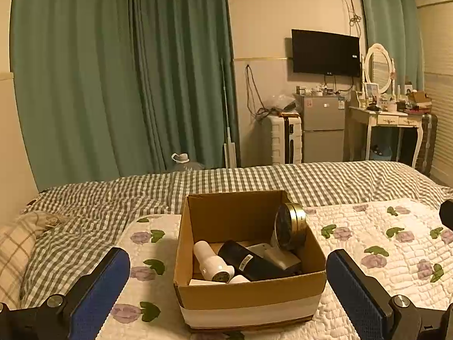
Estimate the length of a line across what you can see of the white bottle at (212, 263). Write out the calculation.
Real span ~ 3.9 cm
Edge pixels: (202, 275), (219, 256)
Apparent span = sqrt((219 - 202)**2 + (275 - 256)**2) = 25 px
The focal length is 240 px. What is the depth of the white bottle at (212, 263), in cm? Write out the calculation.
Distance from the camera = focal length * real span / apparent span = 240 * 3.9 / 25 = 37.4 cm
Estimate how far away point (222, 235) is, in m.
0.455
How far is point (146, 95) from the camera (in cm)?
230.4
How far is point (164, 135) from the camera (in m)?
2.539
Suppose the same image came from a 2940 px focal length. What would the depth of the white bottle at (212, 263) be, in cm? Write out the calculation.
Distance from the camera = focal length * real span / apparent span = 2940 * 3.9 / 25 = 458.6 cm
